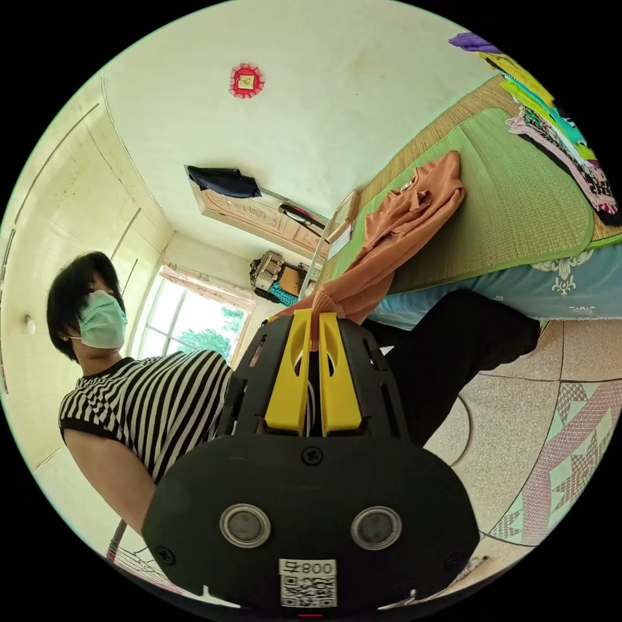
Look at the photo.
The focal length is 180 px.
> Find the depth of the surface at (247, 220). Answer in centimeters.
216.4
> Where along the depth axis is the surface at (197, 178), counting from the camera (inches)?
49.6
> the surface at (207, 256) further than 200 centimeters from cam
yes
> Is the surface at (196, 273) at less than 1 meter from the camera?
no
